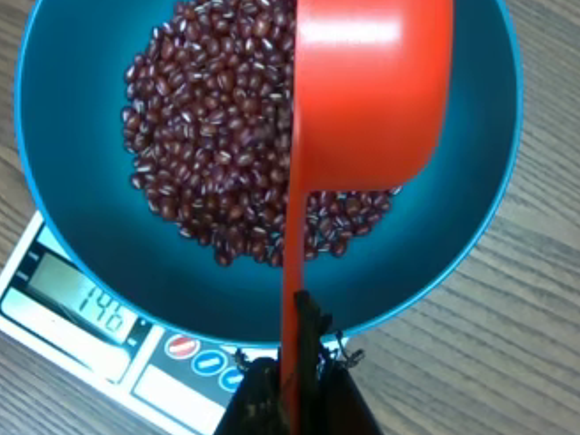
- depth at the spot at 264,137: 22.9 centimeters
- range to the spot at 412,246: 21.6 centimeters
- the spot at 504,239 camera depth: 28.3 centimeters
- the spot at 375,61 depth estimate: 10.0 centimeters
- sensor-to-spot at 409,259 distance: 21.0 centimeters
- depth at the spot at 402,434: 28.0 centimeters
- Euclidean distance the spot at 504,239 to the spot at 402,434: 10.7 centimeters
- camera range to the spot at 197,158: 23.0 centimeters
